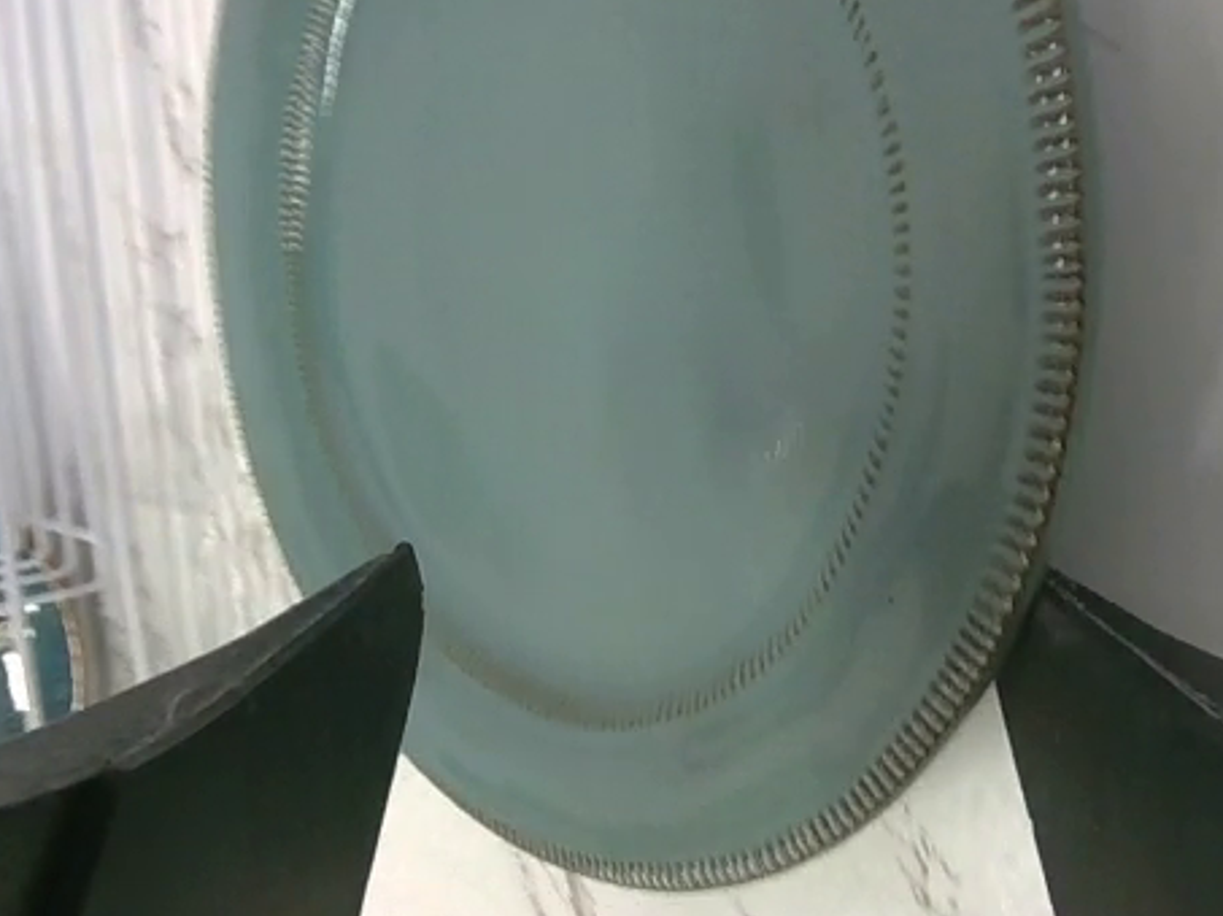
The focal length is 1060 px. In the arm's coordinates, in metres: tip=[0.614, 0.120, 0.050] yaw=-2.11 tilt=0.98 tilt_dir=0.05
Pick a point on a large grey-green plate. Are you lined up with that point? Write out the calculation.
Large grey-green plate: pixel (638, 322)
Spot straight below the gripper: (808, 548)
Offset right in the image: about -0.037 m
Offset up in the image: about 0.036 m
Image right, in the arm's axes = (cos(yaw), sin(yaw)) = (cos(-2.11), sin(-2.11)) = (-0.513, -0.858)
Image up, in the arm's axes = (-sin(yaw), cos(yaw)) = (0.858, -0.513)
Move = offset right * image right + offset up * image up = -0.037 * (-0.513, -0.858) + 0.036 * (0.858, -0.513) = (0.050, 0.013) m
Target = tip + move = (0.614, 0.120) + (0.050, 0.013) = (0.664, 0.133) m
Distance to move = sqrt(0.050^2 + 0.013^2) = 0.052 m
Lined up (within 0.02 m)? 0.052 >= 0.02, so no
